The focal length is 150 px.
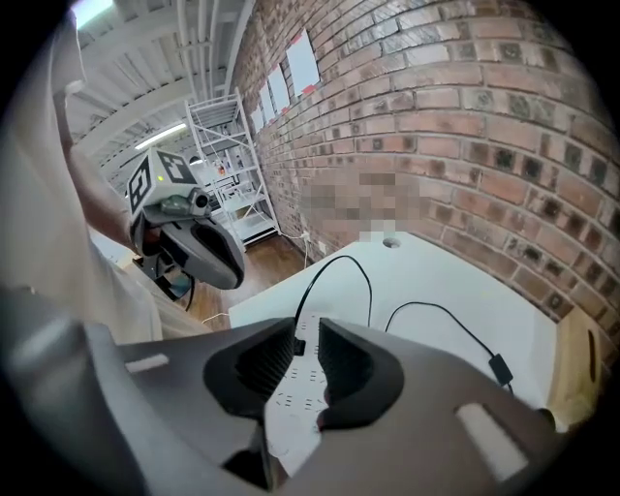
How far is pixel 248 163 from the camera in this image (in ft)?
6.255

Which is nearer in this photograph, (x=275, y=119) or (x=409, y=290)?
(x=409, y=290)

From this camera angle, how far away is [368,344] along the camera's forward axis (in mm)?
64

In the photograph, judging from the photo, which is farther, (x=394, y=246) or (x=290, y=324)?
(x=394, y=246)

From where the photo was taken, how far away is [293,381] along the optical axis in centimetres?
17.4

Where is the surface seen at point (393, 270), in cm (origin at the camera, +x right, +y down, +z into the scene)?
(22.3, 6.6, 34.8)

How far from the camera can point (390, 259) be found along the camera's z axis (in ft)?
1.257

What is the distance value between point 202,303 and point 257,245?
1067 mm

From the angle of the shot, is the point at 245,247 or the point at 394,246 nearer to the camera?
the point at 394,246

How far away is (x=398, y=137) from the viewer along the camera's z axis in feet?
1.089

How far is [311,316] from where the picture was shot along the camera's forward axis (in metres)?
0.267

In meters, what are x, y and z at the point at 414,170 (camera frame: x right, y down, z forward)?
(0.309, -0.221, 0.345)

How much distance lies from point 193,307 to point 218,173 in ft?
5.215

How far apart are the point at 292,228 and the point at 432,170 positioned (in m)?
1.414

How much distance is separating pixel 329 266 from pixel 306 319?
0.178 metres

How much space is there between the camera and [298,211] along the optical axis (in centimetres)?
124.3

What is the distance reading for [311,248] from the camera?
136.3cm

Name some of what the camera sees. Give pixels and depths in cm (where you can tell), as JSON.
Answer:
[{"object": "black plug", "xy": [298, 346], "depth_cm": 21.2}, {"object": "power strip", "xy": [292, 402]}]
